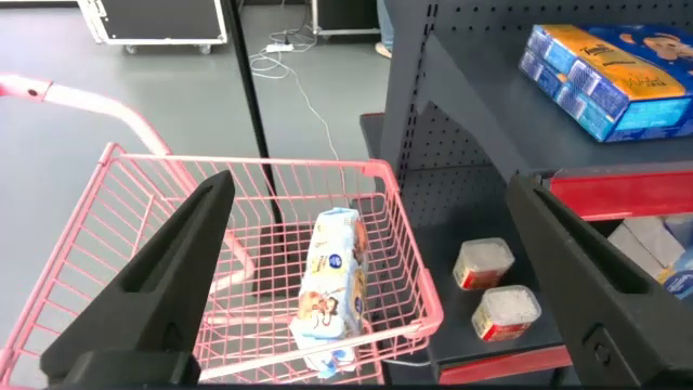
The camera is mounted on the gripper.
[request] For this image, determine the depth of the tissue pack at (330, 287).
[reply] In camera coordinates, the tissue pack at (330, 287) has a depth of 0.47 m.
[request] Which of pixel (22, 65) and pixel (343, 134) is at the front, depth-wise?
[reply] In the comparison between pixel (22, 65) and pixel (343, 134), the closer to the camera is pixel (343, 134).
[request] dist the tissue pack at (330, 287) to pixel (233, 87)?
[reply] The tissue pack at (330, 287) and pixel (233, 87) are 1.93 m apart.
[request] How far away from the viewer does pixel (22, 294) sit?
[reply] From the viewpoint of this photo, pixel (22, 294) is 1.26 m away.
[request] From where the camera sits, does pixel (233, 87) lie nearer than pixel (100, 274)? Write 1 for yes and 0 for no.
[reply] 0
